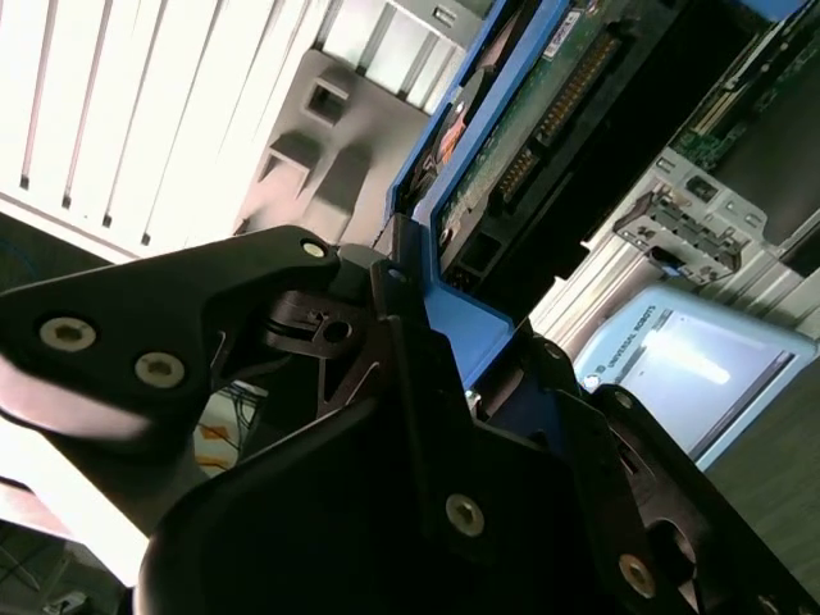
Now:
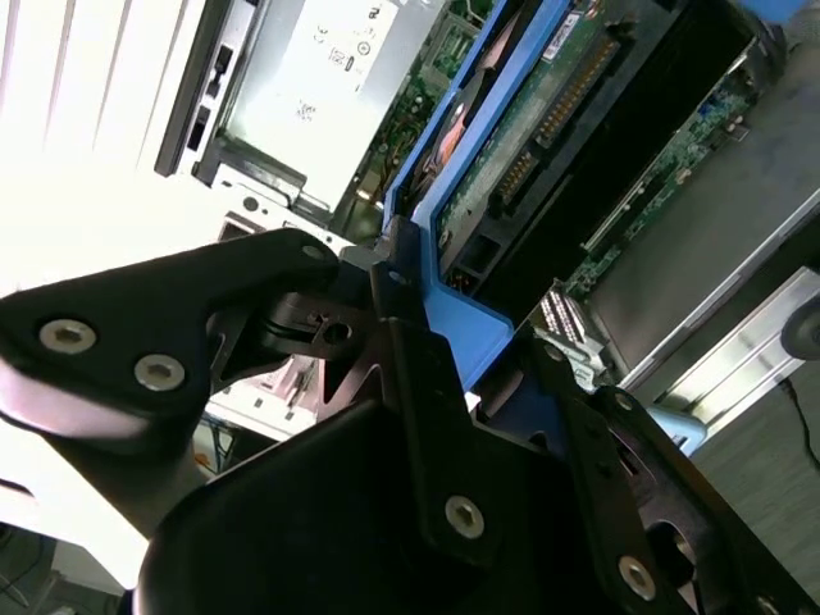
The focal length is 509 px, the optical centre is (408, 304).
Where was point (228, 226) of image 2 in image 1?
[317, 89]
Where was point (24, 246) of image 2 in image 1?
[78, 131]
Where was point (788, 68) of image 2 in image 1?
out of view
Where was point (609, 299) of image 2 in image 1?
[738, 175]
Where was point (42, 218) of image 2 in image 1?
[100, 95]
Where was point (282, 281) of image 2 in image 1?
on the gripper
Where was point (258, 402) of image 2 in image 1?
hidden
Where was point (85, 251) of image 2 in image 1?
[145, 137]
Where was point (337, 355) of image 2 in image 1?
on the gripper
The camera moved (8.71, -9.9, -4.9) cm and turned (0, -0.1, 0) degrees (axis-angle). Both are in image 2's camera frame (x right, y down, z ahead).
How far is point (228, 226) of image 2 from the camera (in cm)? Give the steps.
Same point in image 1: (317, 89)
Lens distortion: small
Corrected for the turn = (317, 89) rotated by (0, 0.1, 0) degrees = (318, 89)
Shift in y = 89 - 226 = -137 px
Pixels from centre = 89 - 304 = -215 px
Depth = (focal length · move down - pixels from centre · move ahead) / shift = (509 · (-9.9) - (-215) · (-4.9)) / (-137) = (-5039.1 - 1053.5) / (-137) = -6092.6 / (-137) = 44.5 cm
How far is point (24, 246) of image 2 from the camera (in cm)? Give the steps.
Same point in image 1: (78, 131)
Lens distortion: small
Corrected for the turn = (78, 131) rotated by (0, 0.1, 0) degrees = (79, 131)
Shift in y = 131 - 246 = -115 px
Pixels from centre = 131 - 304 = -173 px
Depth = (focal length · move down - pixels from centre · move ahead) / shift = (509 · (-9.9) - (-173) · (-4.9)) / (-115) = (-5039.1 - 847.7) / (-115) = -5886.8 / (-115) = 51.2 cm
